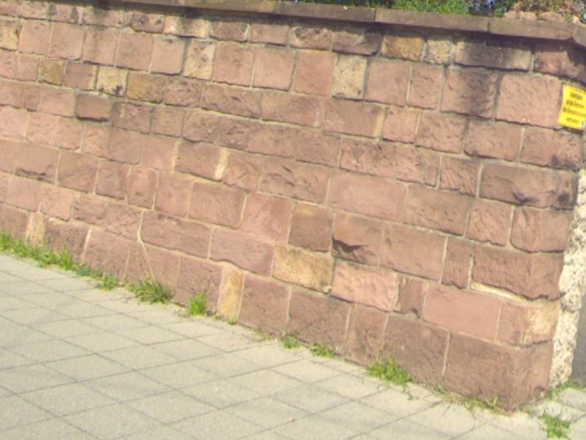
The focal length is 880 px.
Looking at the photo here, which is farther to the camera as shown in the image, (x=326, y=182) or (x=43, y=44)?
(x=43, y=44)

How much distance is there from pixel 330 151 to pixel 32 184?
2.79 m

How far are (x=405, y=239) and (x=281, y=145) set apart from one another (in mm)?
1097

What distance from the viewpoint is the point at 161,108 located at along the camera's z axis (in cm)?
623

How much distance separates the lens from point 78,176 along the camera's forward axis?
679 cm

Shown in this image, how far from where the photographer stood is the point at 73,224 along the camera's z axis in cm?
683

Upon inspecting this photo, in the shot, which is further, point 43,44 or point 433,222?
point 43,44

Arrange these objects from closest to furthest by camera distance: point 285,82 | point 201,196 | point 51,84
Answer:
point 285,82 → point 201,196 → point 51,84

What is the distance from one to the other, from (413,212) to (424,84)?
2.25 feet

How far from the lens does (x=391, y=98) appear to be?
5.00 metres

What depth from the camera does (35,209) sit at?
707 cm

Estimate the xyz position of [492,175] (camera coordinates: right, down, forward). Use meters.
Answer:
(1.03, -0.21, 4.53)

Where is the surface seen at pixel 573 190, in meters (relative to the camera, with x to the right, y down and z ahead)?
(1.47, -0.13, 4.50)

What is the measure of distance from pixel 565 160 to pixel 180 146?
2.71 metres

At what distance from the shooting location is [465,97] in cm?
468

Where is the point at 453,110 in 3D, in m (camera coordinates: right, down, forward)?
(0.86, -0.57, 4.72)

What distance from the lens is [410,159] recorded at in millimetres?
4915

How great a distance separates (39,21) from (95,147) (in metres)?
1.18

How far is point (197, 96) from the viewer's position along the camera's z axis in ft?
19.7

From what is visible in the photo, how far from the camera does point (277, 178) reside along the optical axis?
5534mm

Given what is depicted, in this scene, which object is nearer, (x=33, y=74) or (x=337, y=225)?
(x=337, y=225)

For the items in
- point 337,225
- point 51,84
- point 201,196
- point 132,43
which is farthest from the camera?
point 51,84

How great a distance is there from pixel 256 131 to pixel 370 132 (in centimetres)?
90
